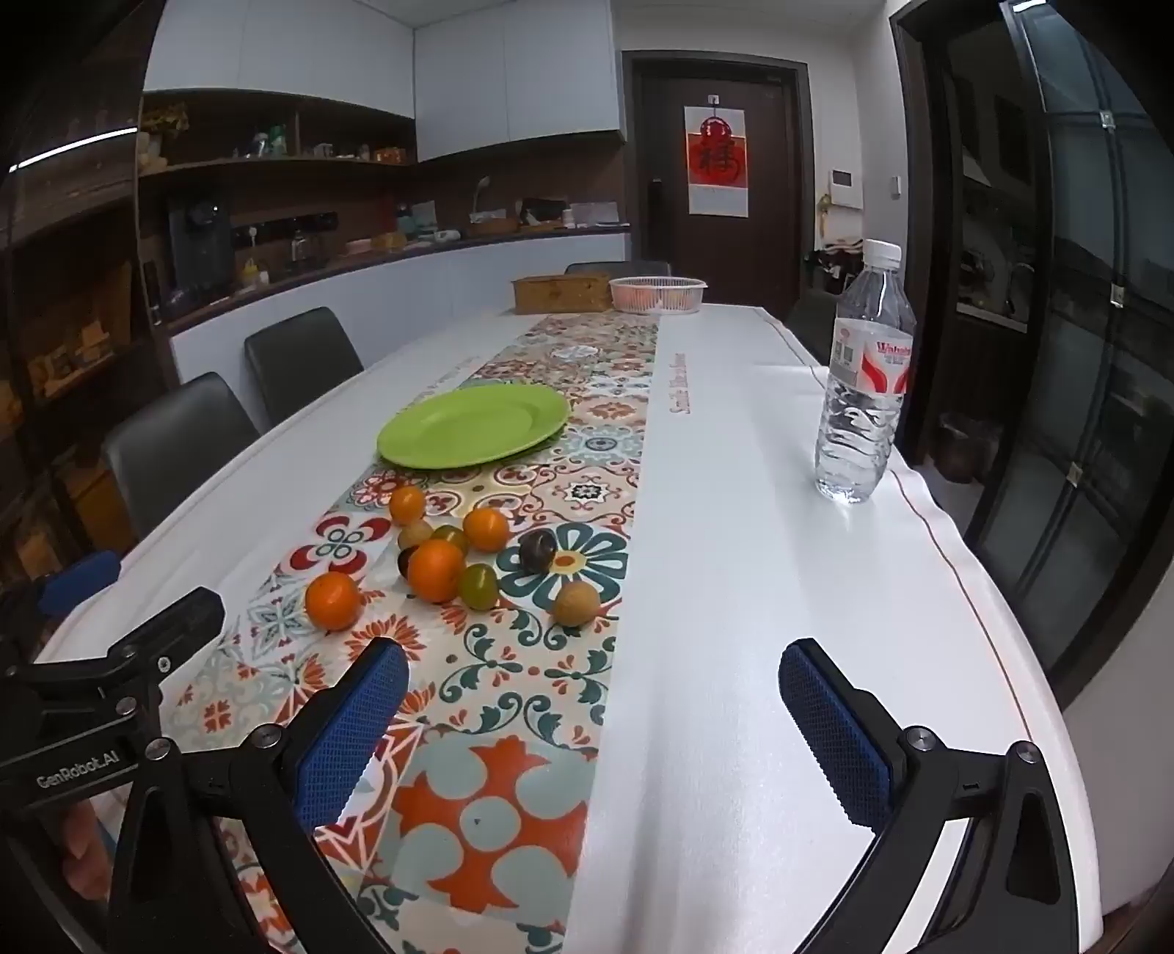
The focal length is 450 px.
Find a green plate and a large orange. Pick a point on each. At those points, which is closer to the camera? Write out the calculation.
Green plate: pixel (470, 425), depth ≈ 50.7 cm
Large orange: pixel (438, 561), depth ≈ 26.6 cm
Compare the depths: 26.6 < 50.7
Answer: large orange
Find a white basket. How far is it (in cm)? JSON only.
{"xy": [637, 296], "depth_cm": 106.1}
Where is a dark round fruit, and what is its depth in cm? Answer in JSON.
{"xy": [536, 548], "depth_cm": 29.4}
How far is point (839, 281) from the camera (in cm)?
172.3
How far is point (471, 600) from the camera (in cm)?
26.8
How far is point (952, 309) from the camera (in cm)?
134.2
